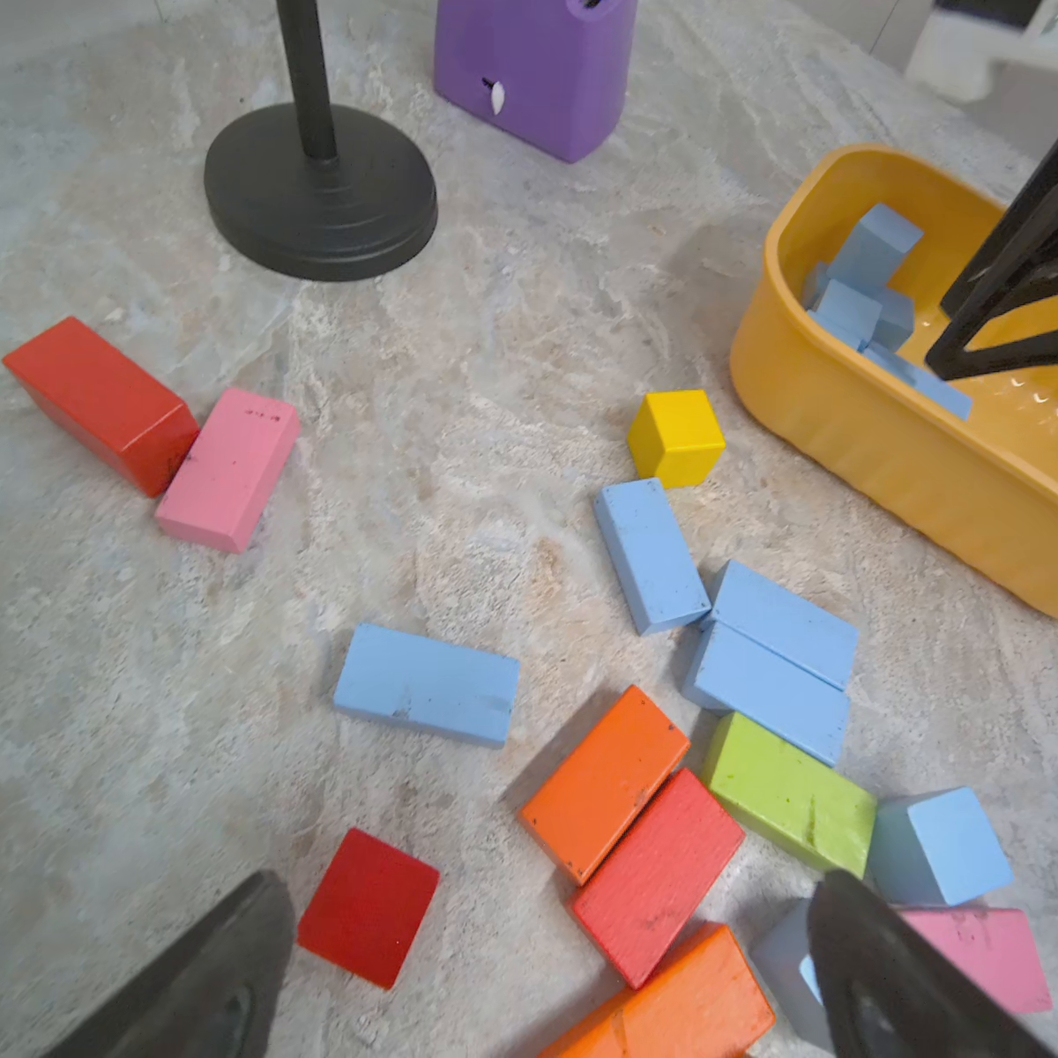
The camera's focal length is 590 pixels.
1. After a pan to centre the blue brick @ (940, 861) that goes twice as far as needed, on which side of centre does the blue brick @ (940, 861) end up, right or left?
Left.
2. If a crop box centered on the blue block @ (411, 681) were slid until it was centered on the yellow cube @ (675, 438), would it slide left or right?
Right.
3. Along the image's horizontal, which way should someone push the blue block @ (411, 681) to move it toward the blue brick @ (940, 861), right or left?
Right.
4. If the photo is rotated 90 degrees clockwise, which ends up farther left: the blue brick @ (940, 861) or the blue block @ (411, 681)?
The blue brick.
